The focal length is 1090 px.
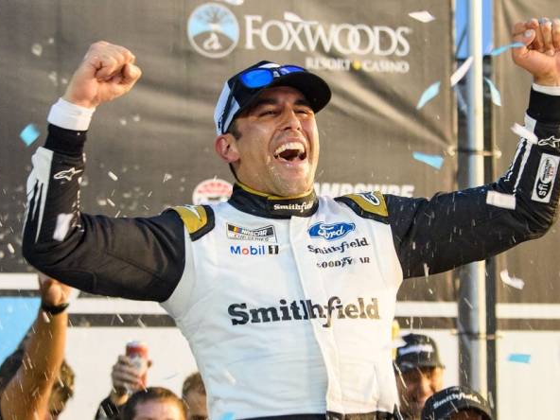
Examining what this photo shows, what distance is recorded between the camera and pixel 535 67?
9.63ft

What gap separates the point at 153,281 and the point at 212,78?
2431 mm

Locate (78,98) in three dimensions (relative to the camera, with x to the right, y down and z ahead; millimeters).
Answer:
(-487, -268, 2628)

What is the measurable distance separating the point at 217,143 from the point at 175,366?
195cm

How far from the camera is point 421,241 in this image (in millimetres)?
2964

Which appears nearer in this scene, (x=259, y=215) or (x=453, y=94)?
(x=259, y=215)

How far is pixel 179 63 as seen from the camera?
199 inches

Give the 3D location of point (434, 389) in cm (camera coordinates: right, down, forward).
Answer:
(68, 79, 481)

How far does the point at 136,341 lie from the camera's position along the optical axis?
485cm

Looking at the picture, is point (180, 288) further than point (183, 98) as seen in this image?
No

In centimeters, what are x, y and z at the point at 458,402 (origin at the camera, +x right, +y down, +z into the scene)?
(63, 68, 384)

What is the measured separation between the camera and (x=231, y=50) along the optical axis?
508 centimetres

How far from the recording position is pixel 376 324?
2.80 metres

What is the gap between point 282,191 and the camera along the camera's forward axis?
2984mm

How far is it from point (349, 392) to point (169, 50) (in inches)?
108

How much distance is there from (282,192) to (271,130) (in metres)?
0.19

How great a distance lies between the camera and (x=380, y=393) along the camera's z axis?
271cm

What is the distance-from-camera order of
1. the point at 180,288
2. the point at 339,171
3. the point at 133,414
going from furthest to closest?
the point at 339,171 > the point at 133,414 > the point at 180,288

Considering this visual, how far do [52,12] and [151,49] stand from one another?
47cm

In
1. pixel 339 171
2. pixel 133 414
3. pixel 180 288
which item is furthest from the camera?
pixel 339 171

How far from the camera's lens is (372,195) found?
311 cm

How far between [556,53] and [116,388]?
2.64 meters
